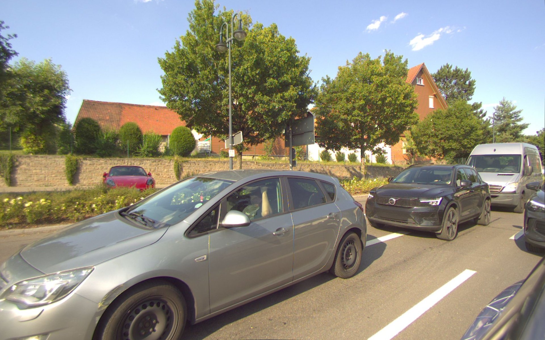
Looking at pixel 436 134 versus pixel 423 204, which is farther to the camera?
pixel 436 134

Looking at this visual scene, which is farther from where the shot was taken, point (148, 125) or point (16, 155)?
point (148, 125)

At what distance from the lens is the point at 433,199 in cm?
585

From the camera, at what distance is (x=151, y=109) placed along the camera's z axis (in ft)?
138

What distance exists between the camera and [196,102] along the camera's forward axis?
12.0 metres

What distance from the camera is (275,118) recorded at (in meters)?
12.3

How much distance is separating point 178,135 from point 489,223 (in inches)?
792

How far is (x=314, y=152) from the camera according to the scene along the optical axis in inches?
1196

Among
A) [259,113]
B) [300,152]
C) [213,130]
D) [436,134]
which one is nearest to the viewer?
[259,113]

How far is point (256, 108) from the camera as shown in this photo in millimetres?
11915

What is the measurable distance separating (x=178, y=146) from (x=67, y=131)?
7409 mm

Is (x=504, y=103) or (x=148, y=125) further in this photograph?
(x=504, y=103)

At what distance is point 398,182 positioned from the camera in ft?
22.7

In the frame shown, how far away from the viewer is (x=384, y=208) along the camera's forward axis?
6.39 metres

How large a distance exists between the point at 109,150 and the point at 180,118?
10272mm

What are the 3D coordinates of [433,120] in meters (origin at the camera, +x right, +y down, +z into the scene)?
(13.74, -3.73, 23.47)

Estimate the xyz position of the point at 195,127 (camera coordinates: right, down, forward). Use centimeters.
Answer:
(-349, -178, 1342)

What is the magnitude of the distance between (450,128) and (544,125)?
27001mm

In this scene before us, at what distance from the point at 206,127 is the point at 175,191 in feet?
34.0

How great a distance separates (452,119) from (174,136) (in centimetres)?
2218

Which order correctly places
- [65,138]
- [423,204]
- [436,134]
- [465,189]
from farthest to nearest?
1. [436,134]
2. [65,138]
3. [465,189]
4. [423,204]

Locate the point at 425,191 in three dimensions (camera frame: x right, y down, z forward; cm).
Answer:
(331, 51, 595)

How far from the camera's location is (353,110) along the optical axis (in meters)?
16.9
